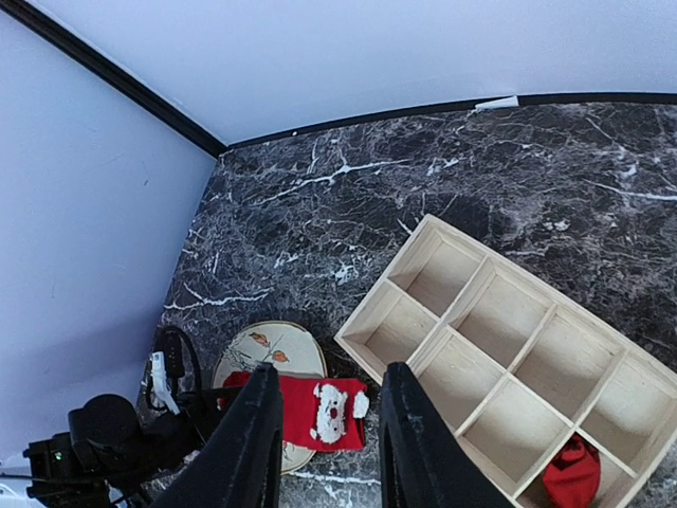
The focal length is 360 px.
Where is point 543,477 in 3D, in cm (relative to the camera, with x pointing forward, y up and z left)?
(22.3, -18.3, -17.7)

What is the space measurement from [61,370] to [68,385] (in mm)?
33

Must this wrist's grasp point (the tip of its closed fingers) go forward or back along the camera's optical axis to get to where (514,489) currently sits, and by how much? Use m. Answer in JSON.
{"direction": "forward", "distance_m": 0.144}

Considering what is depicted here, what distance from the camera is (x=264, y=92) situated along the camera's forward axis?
575mm

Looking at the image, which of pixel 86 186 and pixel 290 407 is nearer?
pixel 290 407

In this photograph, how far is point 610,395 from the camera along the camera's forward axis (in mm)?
235

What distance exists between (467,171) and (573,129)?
146 mm

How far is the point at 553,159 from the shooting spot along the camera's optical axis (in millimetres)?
347

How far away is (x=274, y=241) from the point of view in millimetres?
546

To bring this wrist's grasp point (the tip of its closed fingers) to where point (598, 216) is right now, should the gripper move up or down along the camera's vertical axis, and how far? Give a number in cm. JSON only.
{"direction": "up", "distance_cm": 6.9}

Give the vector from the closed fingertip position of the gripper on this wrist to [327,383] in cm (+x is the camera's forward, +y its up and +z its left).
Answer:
(29.0, -10.7, 0.2)

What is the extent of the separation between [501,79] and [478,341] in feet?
1.091

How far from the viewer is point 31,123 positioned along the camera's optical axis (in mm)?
467

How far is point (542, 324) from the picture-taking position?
0.267 metres

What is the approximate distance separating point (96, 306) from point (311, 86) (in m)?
0.561

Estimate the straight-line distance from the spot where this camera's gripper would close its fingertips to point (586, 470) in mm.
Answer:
275

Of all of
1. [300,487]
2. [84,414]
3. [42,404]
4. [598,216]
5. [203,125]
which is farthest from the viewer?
[203,125]

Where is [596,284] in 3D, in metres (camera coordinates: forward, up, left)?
(0.281, -0.028, -0.256)

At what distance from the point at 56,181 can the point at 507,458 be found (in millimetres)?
773

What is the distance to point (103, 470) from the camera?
27.0 centimetres

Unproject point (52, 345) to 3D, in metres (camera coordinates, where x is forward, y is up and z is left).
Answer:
(0.523, -0.167, 0.509)

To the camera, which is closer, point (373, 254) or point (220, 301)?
point (373, 254)

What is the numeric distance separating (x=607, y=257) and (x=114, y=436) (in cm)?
49.1

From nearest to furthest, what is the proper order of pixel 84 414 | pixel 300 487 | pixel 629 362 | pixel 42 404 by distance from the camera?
pixel 629 362
pixel 84 414
pixel 300 487
pixel 42 404

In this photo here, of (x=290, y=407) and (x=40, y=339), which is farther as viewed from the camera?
(x=40, y=339)

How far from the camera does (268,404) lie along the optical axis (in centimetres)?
6.5

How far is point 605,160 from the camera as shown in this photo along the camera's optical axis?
0.309 metres
